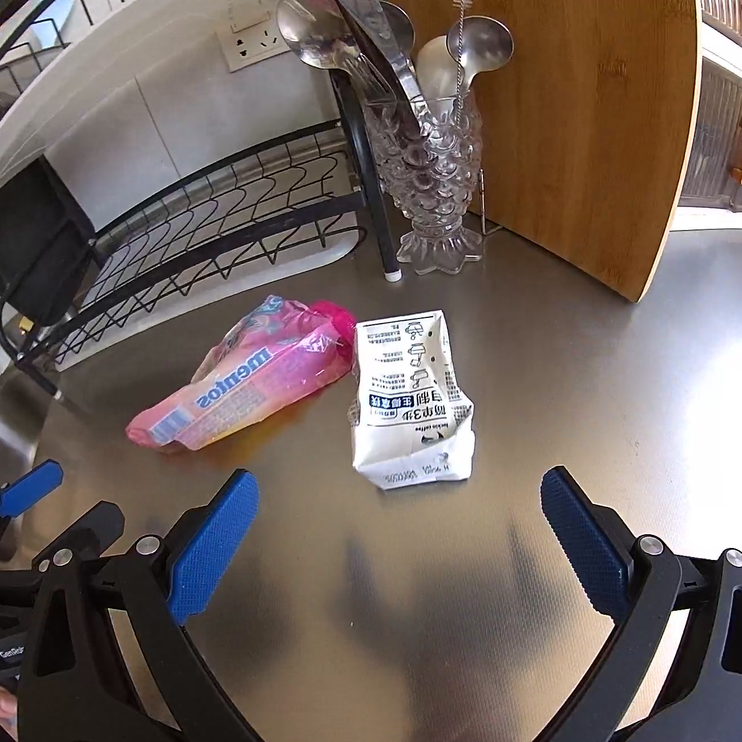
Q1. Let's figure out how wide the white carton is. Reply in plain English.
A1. I'd estimate 5.2 centimeters.

